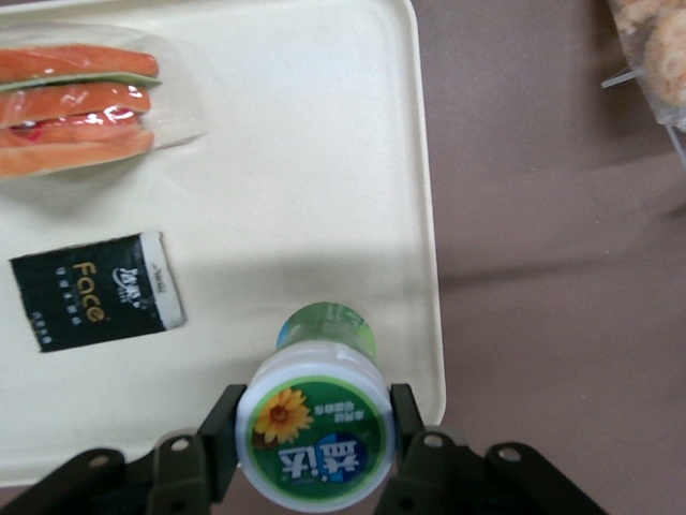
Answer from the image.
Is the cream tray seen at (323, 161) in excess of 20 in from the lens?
no
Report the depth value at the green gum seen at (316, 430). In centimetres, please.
13.4 cm
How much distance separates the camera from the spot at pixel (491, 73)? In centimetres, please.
21.9 cm
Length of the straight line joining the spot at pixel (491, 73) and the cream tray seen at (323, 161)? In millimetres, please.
102 mm
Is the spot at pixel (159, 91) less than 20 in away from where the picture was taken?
yes
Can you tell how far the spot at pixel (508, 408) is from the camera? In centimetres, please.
25.1 cm
